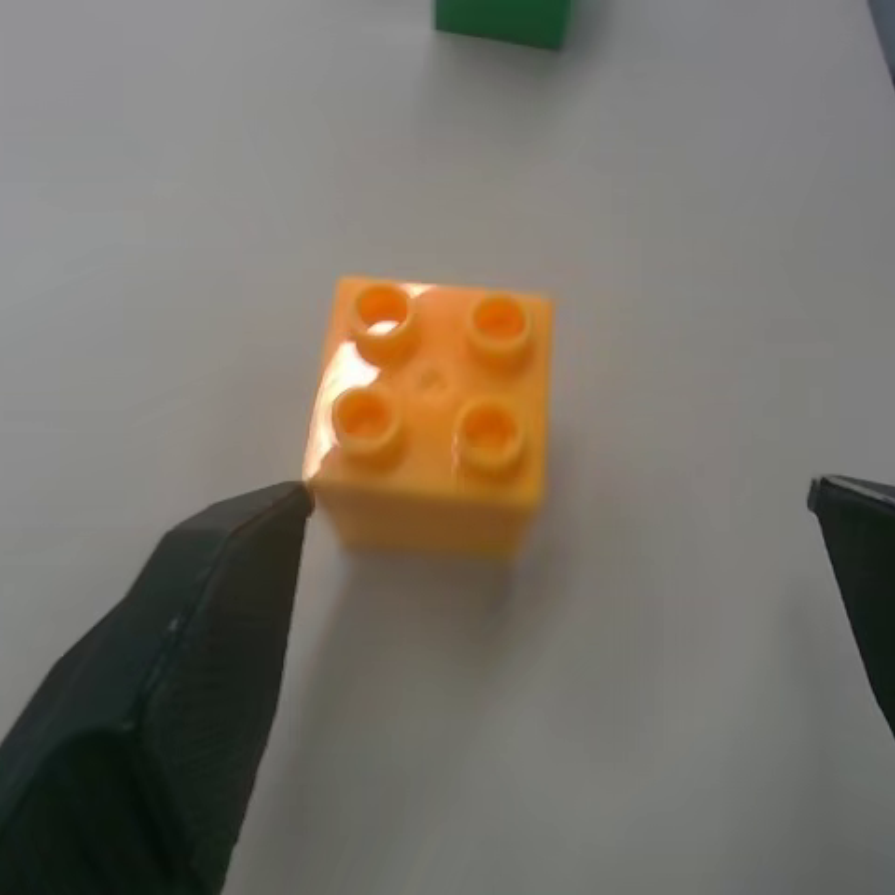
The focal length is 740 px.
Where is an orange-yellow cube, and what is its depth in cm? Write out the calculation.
Position in the image: (426, 457)
Edges: (314, 409), (546, 426)
Apparent size = sqrt((546 - 314)^2 + (426 - 409)^2) = 233 px
Real size: about 3.3 cm
Distance from the camera = focal length * real size / apparent size = 740 * 3.3 / 233 = 10.5 cm
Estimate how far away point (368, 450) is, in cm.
9.7
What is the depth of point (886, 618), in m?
0.084
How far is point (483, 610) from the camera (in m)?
0.123
